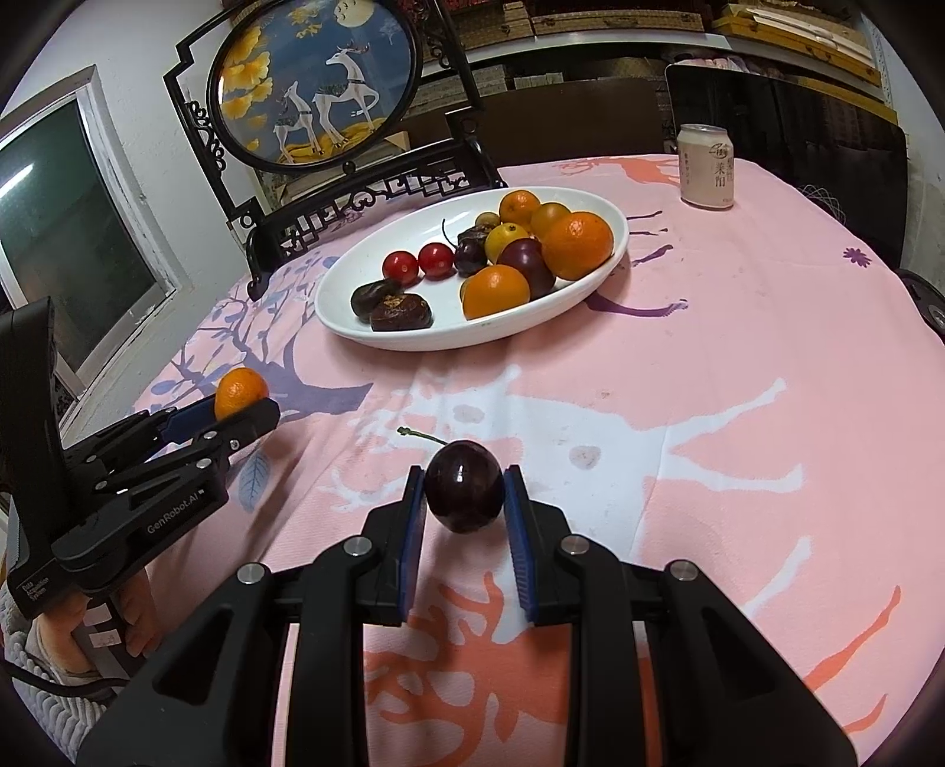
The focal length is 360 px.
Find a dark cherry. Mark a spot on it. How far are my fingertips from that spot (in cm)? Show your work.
Where the fingertips would meet: at (470, 485), depth ~ 12.9 cm
Dark cherry: at (465, 487), depth ~ 10.8 cm
Ahead = object depth - fingertip depth = 10.8 - 12.9 = -2.1 cm
Right of the fingertips ~ -0.2 cm
Down from the fingertips ~ -0.5 cm
Straight-line distance = sqrt(ahead**2 + right**2 + down**2) = sqrt((-2.1)**2 + (-0.2)**2 + (-0.5)**2) = 2.2 cm
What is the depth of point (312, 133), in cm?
37.7
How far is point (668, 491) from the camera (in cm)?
12.9
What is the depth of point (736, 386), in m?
0.15
